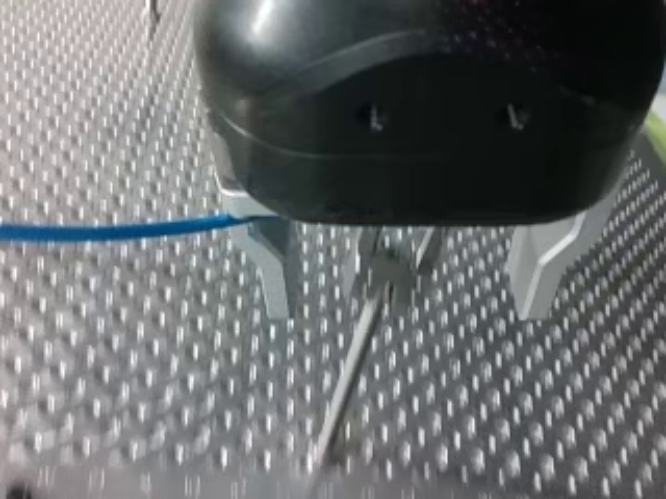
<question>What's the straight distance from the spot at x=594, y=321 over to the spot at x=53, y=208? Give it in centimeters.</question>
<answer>36.4 cm</answer>
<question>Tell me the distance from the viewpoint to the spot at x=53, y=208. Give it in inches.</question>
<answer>15.7 in</answer>
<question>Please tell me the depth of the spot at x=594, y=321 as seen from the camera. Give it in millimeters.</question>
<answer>435 mm</answer>
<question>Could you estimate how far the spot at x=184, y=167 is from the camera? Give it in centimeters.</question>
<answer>46.5 cm</answer>
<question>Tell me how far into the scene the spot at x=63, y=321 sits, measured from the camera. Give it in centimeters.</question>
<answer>33.4 cm</answer>
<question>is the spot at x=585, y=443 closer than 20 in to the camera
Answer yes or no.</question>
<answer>Yes</answer>
